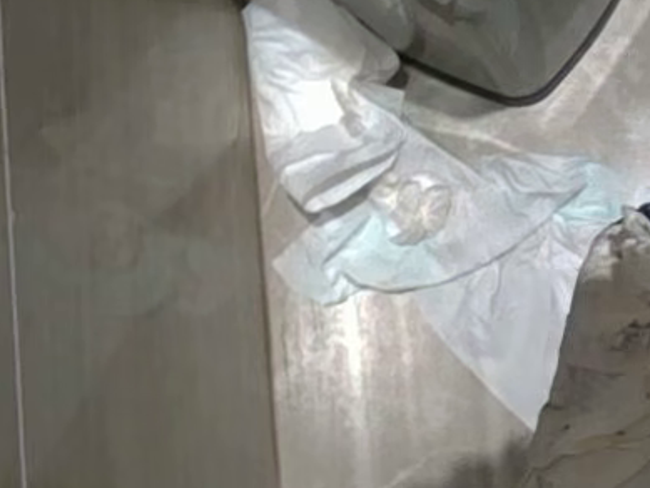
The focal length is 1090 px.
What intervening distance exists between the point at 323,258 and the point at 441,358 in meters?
0.096

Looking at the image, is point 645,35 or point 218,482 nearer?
point 218,482

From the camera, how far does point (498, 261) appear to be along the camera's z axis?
0.674 metres

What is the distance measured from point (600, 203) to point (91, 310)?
32.6 cm

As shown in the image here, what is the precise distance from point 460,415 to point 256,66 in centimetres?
25.1

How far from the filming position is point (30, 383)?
442 mm

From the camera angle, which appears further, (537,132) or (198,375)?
(537,132)

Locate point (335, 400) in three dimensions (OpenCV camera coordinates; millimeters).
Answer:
(8, 97, 688)

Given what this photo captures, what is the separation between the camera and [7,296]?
435mm

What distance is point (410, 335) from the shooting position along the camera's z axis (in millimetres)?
683

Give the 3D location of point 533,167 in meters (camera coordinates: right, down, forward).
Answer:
(0.131, -0.048, 0.685)

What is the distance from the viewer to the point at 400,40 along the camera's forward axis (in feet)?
2.222

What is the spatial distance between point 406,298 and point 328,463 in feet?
0.368

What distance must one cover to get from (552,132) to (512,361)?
0.152m

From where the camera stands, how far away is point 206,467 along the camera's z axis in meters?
0.590

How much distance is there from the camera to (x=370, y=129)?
0.672 m

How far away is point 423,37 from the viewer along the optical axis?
64.1 centimetres

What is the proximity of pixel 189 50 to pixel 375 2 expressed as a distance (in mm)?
105

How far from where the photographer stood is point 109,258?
51.7cm

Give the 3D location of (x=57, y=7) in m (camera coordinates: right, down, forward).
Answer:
(-0.107, -0.098, 0.497)
